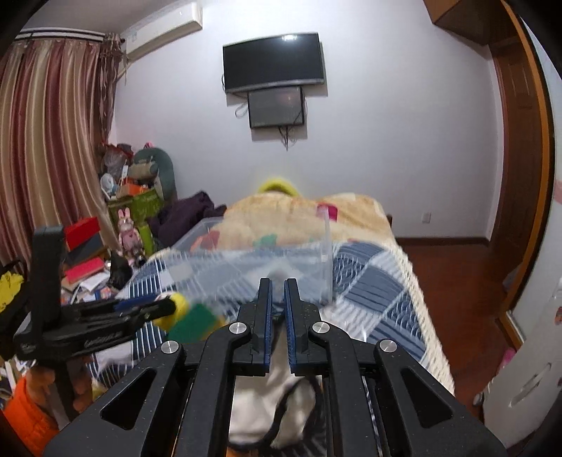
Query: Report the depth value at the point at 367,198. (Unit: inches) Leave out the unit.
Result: 35.1
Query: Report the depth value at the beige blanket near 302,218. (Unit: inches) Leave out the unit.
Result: 15.7
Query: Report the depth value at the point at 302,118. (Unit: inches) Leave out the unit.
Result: 53.1
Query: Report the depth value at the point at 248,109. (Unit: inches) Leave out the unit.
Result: 56.8
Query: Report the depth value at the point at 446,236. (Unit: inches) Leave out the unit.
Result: 60.7
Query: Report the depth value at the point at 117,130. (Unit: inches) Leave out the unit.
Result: 64.7
